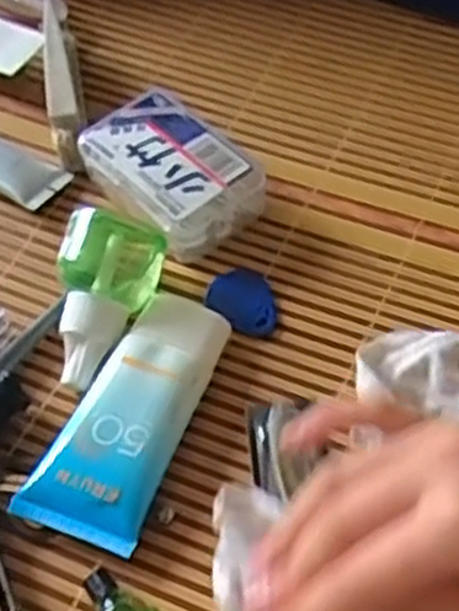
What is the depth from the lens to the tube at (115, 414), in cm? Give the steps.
Opposite edges: (175, 294), (66, 537)
Physical span across the view ≈ 11.1 cm
Span in pixels = sqrt((175 - 66)^2 + (537 - 294)^2) = 266 px
Focal length ≈ 880 px
Distance = focal length * physical span / span in pixels = 880 * 11.1 / 266 = 36.7 cm
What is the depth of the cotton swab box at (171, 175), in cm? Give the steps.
Opposite edges: (108, 114), (237, 231)
Physical span across the view ≈ 8.7 cm
Span in pixels = sqrt((237 - 108)^2 + (231 - 114)^2) = 174 px
Distance = focal length * physical span / span in pixels = 880 * 8.7 / 174 = 44.0 cm
